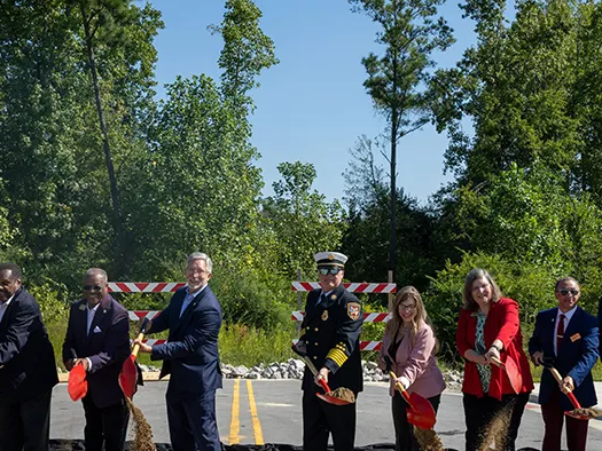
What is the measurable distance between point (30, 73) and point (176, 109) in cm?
635

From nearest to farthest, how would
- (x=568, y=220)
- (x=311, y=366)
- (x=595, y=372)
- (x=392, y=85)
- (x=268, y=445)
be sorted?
(x=311, y=366) → (x=268, y=445) → (x=595, y=372) → (x=568, y=220) → (x=392, y=85)

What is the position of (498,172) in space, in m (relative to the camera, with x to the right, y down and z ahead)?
(9.42, -2.54, 49.37)

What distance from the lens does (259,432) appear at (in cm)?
1271

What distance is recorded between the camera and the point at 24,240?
138 feet

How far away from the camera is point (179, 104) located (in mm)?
44103

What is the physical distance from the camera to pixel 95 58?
43189 mm

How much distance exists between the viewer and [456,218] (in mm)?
48624

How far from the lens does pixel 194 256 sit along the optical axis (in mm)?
7719

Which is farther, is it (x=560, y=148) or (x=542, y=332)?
(x=560, y=148)

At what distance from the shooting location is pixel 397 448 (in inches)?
330

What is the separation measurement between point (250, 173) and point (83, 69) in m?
8.58

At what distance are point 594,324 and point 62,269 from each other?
36.0m

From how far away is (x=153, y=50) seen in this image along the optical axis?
46.7 metres

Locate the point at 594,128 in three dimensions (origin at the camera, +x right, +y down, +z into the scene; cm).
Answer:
(1454, -480, 5156)

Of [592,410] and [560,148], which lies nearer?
[592,410]

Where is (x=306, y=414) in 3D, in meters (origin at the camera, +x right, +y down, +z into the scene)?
(0.04, 1.51, 8.06)

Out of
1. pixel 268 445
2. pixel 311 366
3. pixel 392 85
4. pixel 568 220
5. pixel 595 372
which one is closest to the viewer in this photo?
pixel 311 366

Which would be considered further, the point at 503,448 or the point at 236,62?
the point at 236,62

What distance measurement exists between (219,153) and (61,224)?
7.48 metres

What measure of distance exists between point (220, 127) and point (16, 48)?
30.2 feet

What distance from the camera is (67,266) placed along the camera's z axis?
1669 inches

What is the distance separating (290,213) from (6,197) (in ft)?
53.1
